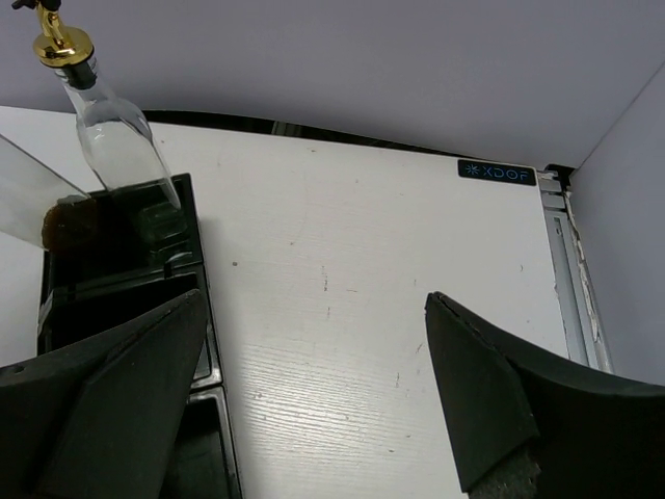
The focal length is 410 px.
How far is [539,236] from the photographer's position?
523mm

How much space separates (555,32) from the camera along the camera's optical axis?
1.435 feet

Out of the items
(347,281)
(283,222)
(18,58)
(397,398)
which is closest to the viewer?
(397,398)

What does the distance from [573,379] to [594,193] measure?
572 millimetres

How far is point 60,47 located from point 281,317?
0.306m

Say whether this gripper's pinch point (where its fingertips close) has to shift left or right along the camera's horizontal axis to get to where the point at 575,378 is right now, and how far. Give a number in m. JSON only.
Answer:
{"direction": "right", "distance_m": 0.050}

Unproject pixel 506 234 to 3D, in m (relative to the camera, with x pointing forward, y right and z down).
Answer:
(0.522, 0.224, -0.027)

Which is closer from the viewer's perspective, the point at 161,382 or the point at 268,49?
the point at 161,382

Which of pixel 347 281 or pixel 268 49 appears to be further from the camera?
pixel 268 49

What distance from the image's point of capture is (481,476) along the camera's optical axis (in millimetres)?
95

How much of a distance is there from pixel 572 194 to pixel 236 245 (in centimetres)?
48.2

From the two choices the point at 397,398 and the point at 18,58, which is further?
the point at 18,58

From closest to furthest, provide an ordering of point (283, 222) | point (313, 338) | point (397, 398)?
point (397, 398)
point (313, 338)
point (283, 222)

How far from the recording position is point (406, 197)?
54.7 centimetres

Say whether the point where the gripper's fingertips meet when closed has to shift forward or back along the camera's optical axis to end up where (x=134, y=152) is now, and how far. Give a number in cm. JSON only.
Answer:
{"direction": "forward", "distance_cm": 18.9}

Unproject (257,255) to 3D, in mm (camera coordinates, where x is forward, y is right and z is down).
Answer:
(495, -92, -1)

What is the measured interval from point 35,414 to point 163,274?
1.138 ft

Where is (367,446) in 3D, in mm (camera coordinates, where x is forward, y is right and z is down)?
(391, 33, 184)

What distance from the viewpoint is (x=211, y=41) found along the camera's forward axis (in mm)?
525

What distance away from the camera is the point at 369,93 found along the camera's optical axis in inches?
21.63

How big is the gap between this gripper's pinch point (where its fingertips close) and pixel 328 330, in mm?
308

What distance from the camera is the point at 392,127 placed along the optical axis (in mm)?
592

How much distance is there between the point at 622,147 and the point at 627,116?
0.036 metres

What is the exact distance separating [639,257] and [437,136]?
11.51 inches

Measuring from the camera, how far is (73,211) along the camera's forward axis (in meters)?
0.384

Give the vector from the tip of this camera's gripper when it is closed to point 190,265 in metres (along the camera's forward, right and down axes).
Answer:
(0.247, -0.132, -0.007)

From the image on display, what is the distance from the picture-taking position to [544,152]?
0.571 m
